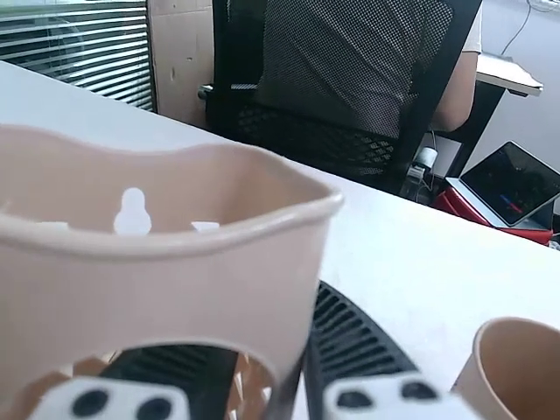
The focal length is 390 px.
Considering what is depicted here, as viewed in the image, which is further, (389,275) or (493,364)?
(389,275)

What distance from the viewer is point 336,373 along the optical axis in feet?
0.28

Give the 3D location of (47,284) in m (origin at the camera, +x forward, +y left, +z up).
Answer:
(0.073, 0.044, -0.014)

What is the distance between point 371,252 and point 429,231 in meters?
0.08

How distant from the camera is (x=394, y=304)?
0.29 meters

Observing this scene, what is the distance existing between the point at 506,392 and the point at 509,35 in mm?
2290

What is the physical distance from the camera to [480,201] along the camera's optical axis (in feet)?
4.34

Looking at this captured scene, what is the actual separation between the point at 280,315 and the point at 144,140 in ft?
1.21

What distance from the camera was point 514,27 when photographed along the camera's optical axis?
77.89 inches

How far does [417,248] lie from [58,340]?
12.59 inches

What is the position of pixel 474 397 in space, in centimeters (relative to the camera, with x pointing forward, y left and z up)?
(16.6, -8.0, -7.8)

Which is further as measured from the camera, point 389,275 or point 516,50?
point 516,50

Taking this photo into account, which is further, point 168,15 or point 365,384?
point 168,15

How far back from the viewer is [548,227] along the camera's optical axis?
1.21 meters

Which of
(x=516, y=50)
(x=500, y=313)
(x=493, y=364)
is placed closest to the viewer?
(x=493, y=364)

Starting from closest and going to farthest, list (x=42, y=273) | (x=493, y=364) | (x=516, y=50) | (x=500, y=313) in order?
(x=42, y=273) < (x=493, y=364) < (x=500, y=313) < (x=516, y=50)

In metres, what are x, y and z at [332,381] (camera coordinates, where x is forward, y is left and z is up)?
(0.083, -0.010, -0.036)

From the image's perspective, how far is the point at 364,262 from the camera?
1.045ft

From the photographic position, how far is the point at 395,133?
665 millimetres

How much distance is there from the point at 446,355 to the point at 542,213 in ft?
3.81

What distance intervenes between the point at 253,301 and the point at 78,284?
0.04 meters

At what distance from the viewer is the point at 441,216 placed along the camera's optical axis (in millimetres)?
405

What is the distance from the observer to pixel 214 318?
0.09 meters
